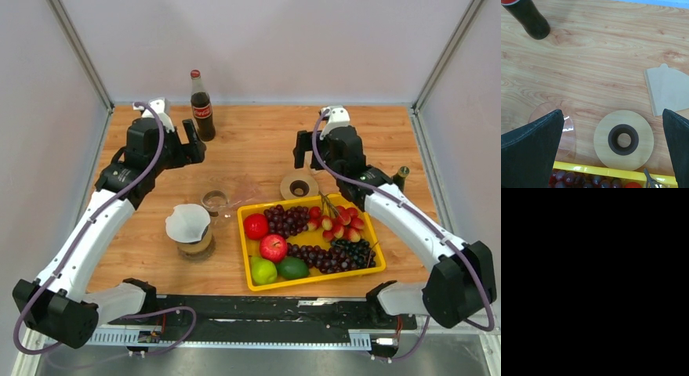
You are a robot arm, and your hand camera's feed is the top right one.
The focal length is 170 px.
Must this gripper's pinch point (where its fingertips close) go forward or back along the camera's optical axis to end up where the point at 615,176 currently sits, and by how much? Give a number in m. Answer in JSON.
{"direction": "forward", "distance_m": 0.129}

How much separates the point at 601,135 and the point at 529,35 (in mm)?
368

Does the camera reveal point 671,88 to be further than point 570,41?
No

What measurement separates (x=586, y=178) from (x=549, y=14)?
465mm

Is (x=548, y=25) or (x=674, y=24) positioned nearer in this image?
(x=674, y=24)

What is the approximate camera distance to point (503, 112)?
0.44m

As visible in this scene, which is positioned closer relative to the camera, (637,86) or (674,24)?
(637,86)

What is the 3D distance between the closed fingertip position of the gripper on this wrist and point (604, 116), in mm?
234

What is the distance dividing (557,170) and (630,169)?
135 mm

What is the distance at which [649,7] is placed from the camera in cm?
45.3

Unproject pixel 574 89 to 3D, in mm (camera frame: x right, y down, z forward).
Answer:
(-49, -12, 421)

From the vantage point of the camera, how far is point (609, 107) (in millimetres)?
385

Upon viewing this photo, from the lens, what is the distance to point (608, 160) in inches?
12.80

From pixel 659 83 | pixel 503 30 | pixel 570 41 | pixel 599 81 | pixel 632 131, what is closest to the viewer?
pixel 632 131

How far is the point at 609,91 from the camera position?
398 millimetres

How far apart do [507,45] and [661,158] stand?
0.51m

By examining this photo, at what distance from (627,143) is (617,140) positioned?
0.02 metres

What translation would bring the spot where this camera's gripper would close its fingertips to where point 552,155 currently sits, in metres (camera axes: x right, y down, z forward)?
(-0.041, 0.028, -0.021)

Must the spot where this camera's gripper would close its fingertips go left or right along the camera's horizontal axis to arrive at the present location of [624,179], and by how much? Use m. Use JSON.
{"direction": "right", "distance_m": 0.043}

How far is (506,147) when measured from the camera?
7.6 centimetres

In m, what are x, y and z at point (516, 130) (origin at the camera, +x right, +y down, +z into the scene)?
(-0.045, 0.021, 0.101)

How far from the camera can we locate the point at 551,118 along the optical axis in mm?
126

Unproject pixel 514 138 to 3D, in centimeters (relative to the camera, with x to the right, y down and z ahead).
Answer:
(-3.9, 2.2, 8.7)

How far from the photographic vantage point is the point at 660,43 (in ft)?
1.34

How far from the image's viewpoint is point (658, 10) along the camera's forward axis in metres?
0.44

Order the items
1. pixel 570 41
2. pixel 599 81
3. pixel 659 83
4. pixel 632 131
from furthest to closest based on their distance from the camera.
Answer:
1. pixel 570 41
2. pixel 599 81
3. pixel 659 83
4. pixel 632 131

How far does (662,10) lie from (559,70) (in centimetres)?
32.3
